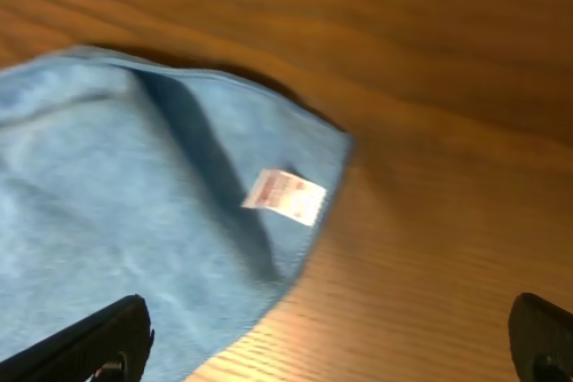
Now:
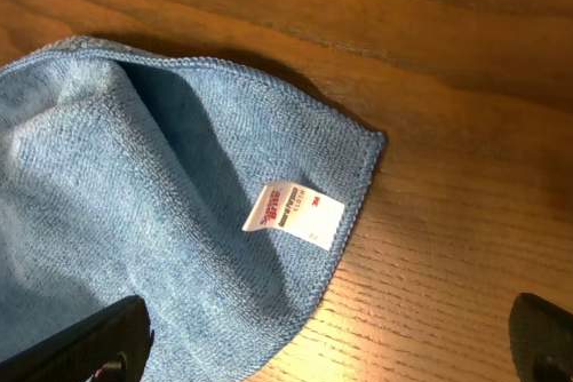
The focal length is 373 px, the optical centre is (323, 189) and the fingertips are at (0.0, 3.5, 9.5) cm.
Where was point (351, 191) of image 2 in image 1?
[330, 178]
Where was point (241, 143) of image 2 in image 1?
[238, 140]
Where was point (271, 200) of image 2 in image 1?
[265, 184]
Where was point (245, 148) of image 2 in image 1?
[241, 144]
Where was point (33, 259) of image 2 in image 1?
[27, 247]
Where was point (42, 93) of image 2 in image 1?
[48, 93]
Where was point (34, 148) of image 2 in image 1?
[44, 141]
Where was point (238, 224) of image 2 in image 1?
[238, 204]
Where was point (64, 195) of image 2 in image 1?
[68, 183]
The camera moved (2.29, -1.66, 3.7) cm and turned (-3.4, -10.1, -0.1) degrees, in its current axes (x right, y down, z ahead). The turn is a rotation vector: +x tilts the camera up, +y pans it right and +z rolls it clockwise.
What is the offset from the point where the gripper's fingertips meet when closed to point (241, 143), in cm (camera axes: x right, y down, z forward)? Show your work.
In image 1: (238, 140)
Lens distortion: small
Without the rotation = (238, 140) rotated by (3.4, 10.1, 0.1) degrees = (305, 119)
Disparity in x = 305 - 241 = 64 px
Pixels from centre = 305 - 323 = -18 px
Depth = (focal length * move right - pixels from centre * move ahead) / disparity = (373 * 2.29 - (-18) * 3.7) / 64 = (854.17 - (-66.6)) / 64 = 920.77 / 64 = 14.4 cm
Right of the camera = (x - centre x) * depth / focal length = (241 - 323) * 14.4 / 373 = -3.2 cm
Down from the camera = (y - centre y) * depth / focal length = (143 - 189) * 14.4 / 373 = -1.8 cm
Offset = (right, down, depth) - fingertips = (-3.2, -1.8, 14.4) - (0.0, 3.5, 9.5) = (-3.2, -5.3, 4.9) cm
If I closed now, would that point be between the fingertips? no
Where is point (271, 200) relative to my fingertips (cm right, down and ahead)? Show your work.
In image 1: (265, 184)
Lens distortion: small
Without the rotation = (265, 184) rotated by (3.4, 10.1, 0.1) degrees = (331, 162)
Disparity in x = 331 - 271 = 60 px
Pixels from centre = 331 - 323 = 8 px
Depth = (focal length * move right - pixels from centre * move ahead) / disparity = (373 * 2.29 - 8 * 3.7) / 60 = (854.17 - 29.6) / 60 = 824.57 / 60 = 13.7 cm
Right of the camera = (x - centre x) * depth / focal length = (271 - 323) * 13.7 / 373 = -1.9 cm
Down from the camera = (y - centre y) * depth / focal length = (200 - 189) * 13.7 / 373 = 0.4 cm
Offset = (right, down, depth) - fingertips = (-1.9, 0.4, 13.7) - (0.0, 3.5, 9.5) = (-1.9, -3.1, 4.2) cm
If I closed now, would that point be between the fingertips? no
